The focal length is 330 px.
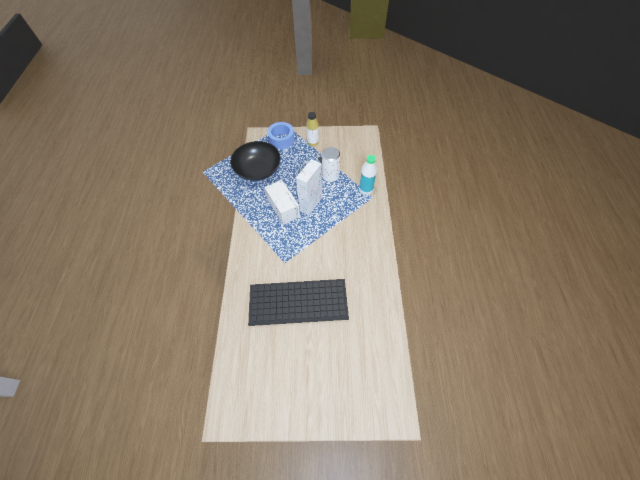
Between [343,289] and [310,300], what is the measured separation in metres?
0.109

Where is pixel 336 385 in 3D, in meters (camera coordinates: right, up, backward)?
(0.045, -0.400, -0.919)

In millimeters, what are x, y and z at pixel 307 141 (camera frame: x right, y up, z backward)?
(-51, 405, -1375)

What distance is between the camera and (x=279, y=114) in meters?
2.625

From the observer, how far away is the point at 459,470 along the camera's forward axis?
4.774ft

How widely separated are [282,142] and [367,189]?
0.401 meters

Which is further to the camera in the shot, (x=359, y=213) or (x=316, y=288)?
(x=359, y=213)

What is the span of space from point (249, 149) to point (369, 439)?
42.14 inches

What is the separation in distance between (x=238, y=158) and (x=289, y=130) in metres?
0.241

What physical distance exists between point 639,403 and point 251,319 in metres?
1.881

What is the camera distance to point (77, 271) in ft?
6.442

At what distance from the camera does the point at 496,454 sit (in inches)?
58.37

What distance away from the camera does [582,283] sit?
188.1 centimetres

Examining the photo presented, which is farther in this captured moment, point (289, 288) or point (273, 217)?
point (273, 217)

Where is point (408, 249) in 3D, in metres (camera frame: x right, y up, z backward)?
(0.531, -0.057, -2.006)

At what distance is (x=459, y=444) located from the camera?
1.503 metres

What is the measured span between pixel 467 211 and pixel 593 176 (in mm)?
953

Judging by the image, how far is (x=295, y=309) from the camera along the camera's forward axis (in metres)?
1.014

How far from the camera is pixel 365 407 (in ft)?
2.923

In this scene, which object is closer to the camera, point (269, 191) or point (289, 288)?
point (289, 288)

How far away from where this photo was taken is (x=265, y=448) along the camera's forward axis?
1506mm
